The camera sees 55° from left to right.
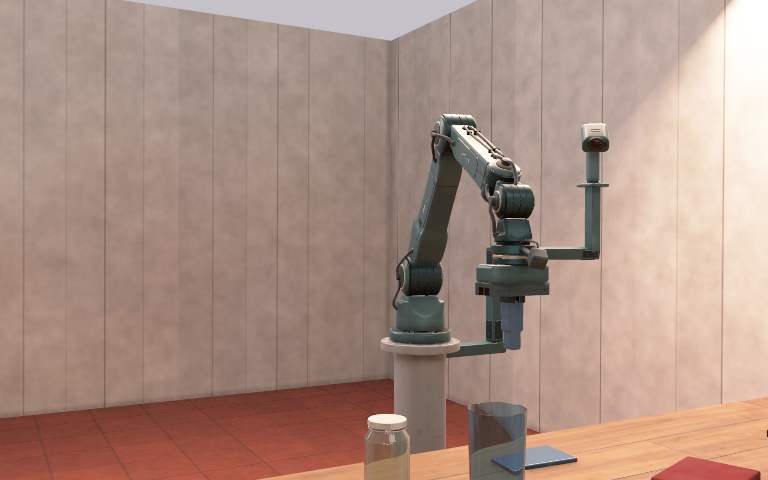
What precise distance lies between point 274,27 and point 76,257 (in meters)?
2.148

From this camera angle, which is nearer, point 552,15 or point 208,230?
point 552,15

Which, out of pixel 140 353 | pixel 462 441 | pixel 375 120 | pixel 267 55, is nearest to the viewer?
pixel 462 441

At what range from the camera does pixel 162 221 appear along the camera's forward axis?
501.2cm

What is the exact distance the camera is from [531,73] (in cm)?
436.0

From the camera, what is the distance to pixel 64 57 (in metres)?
4.707

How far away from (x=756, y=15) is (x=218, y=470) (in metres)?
3.187

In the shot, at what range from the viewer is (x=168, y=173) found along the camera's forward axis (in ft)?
16.497

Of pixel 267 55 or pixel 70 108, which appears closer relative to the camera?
pixel 70 108

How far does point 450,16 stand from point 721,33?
7.324ft

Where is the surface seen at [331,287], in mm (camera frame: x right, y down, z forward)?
(-403, 364, 5626)

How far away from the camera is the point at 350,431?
14.076ft

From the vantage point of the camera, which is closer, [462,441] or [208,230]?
[462,441]

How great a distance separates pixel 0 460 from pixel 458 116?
339.1 centimetres

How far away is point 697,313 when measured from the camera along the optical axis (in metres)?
3.347

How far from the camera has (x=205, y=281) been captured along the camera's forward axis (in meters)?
5.158

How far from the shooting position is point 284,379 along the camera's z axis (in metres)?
5.449

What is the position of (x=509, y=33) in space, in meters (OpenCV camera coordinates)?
(0.777, -1.278, 4.542)

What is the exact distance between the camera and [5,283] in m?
4.557

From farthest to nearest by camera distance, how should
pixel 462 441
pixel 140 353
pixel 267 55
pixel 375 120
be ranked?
1. pixel 375 120
2. pixel 267 55
3. pixel 140 353
4. pixel 462 441

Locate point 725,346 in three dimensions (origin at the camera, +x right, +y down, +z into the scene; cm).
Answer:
(149.9, 46.8, 322.1)

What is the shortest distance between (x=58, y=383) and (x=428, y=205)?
13.122 feet

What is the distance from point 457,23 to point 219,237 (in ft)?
7.320
